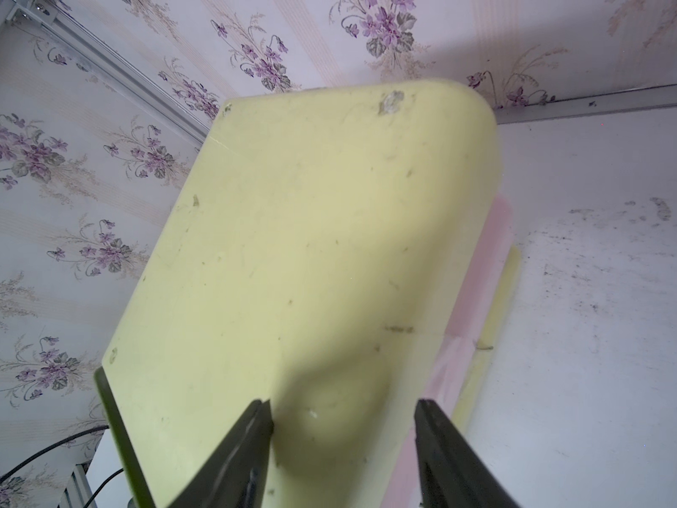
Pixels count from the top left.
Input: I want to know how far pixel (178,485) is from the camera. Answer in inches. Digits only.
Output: 4.7
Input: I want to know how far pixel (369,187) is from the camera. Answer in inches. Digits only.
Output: 4.2
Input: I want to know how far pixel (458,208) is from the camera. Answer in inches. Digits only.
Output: 3.7
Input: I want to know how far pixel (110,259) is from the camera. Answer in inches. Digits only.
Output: 23.6
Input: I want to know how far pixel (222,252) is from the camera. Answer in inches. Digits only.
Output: 5.9
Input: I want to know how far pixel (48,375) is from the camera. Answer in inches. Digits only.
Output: 21.6
